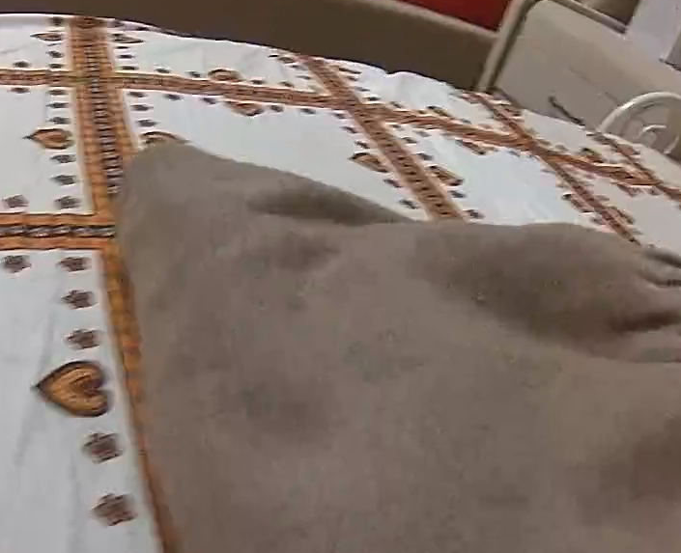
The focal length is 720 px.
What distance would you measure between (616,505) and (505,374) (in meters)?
0.057

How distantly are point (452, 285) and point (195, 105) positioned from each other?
269mm

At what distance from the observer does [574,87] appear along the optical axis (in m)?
1.209

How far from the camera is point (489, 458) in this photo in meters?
0.203

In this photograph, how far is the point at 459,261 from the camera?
27.3 cm

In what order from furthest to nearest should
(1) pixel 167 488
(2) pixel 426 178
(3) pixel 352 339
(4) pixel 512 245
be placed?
1. (2) pixel 426 178
2. (4) pixel 512 245
3. (3) pixel 352 339
4. (1) pixel 167 488

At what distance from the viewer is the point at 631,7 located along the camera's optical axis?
1400 millimetres

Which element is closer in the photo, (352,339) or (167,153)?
(352,339)

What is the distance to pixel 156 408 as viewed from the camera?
0.202 m

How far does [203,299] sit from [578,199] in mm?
448

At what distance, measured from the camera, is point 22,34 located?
50.1 cm

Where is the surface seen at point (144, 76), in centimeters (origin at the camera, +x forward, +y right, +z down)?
(48.5, -13.2, -14.6)

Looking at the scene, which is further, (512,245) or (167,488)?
(512,245)

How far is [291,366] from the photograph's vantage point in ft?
0.671

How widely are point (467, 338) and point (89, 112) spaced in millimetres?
284

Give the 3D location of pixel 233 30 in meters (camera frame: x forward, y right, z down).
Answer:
(1.142, -0.163, -0.415)

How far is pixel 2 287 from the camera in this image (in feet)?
0.852

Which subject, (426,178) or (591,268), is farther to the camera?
(426,178)

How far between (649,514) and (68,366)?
20.6 centimetres

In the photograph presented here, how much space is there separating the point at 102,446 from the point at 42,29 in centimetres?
43.3

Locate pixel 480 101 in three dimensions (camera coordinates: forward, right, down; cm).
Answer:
(72.7, 14.6, -18.5)

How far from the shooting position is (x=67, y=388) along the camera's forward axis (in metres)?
0.228

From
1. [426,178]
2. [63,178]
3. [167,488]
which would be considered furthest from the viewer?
[426,178]
